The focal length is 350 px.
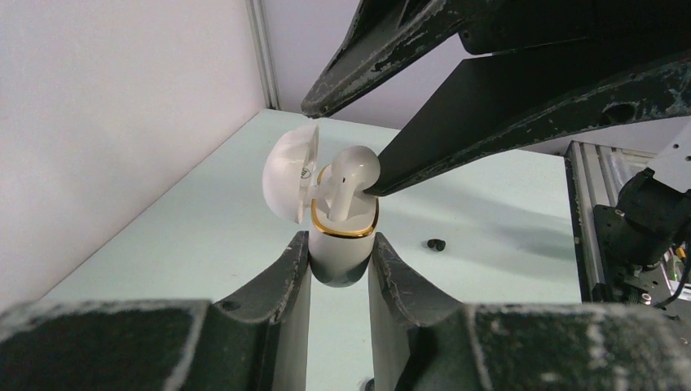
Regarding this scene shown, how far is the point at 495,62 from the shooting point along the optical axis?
12.2 centimetres

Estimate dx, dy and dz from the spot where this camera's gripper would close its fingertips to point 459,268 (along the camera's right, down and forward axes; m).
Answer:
(0.163, 0.087, 0.361)

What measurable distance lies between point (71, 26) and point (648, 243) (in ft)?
2.707

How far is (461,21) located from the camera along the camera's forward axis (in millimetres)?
90

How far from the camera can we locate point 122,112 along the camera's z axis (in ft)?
1.848

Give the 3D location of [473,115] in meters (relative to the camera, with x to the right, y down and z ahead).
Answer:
(0.041, -0.027, 0.115)

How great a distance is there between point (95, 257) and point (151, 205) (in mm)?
127

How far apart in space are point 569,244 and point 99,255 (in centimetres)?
73.6

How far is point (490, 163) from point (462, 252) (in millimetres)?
251

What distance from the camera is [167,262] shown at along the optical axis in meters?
0.537

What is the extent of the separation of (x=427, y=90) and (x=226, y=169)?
466 mm

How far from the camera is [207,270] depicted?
0.521m

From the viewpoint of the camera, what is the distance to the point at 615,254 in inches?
19.59

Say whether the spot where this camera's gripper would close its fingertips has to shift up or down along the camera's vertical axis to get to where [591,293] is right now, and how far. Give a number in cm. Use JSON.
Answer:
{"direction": "down", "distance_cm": 11.4}

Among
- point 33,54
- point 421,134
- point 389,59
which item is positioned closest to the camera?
point 389,59

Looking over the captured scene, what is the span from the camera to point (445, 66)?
2.415 ft

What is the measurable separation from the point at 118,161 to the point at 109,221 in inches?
3.93

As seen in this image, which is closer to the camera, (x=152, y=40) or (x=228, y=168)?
(x=152, y=40)

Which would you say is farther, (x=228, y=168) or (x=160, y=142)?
(x=228, y=168)

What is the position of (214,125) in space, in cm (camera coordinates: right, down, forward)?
(-29.3, -15.4, 76.7)

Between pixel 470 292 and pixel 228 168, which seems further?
pixel 228 168

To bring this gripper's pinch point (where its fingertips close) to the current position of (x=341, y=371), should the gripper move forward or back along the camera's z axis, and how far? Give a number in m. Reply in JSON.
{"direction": "forward", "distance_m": 0.245}

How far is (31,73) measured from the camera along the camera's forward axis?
0.441 metres

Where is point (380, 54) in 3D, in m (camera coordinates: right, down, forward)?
(0.009, -0.039, 0.096)

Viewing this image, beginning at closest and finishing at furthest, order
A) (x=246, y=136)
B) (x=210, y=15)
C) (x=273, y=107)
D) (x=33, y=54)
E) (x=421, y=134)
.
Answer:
1. (x=421, y=134)
2. (x=33, y=54)
3. (x=210, y=15)
4. (x=246, y=136)
5. (x=273, y=107)

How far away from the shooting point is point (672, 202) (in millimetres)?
407

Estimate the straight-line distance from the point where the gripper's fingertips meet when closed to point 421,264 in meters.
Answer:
0.393
